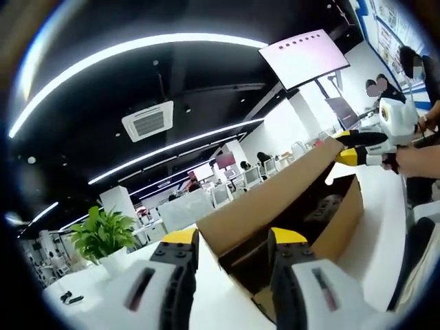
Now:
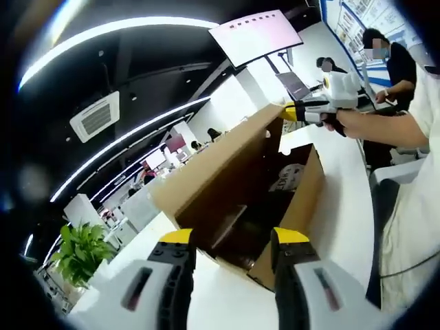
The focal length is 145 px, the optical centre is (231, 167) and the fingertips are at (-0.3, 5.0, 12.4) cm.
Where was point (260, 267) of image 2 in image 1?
[267, 293]
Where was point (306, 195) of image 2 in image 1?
[340, 229]
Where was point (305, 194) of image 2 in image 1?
[339, 228]
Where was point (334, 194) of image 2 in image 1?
[372, 231]
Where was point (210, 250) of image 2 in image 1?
[227, 267]
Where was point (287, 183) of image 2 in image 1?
[323, 214]
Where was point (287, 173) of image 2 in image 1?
[325, 204]
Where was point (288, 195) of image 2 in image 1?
[322, 225]
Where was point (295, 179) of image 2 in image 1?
[332, 210]
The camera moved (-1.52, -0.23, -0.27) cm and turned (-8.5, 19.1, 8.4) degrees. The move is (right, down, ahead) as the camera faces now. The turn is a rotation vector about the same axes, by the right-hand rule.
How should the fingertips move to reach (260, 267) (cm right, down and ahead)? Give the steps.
In image 1: (267, 293)
Lens distortion: too large to triangulate
Depth ≈ 12.9 cm
Right of the camera ≈ 3.3 cm
Down from the camera ≈ 11.0 cm
From the fingertips = (right, down, depth) - fingertips = (3.3, 11.0, 12.9) - (-0.3, 5.0, 12.4) = (3.6, 6.0, 0.5) cm
Between the fingers? no
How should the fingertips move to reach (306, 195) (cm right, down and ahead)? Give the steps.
In image 1: (340, 229)
Lens distortion: too large to triangulate
Depth ≈ 22.1 cm
Right of the camera ≈ 13.0 cm
Down from the camera ≈ 4.9 cm
From the fingertips = (right, down, depth) - fingertips = (13.0, 4.9, 22.1) - (-0.3, 5.0, 12.4) = (13.3, -0.1, 9.7) cm
Between the fingers? no
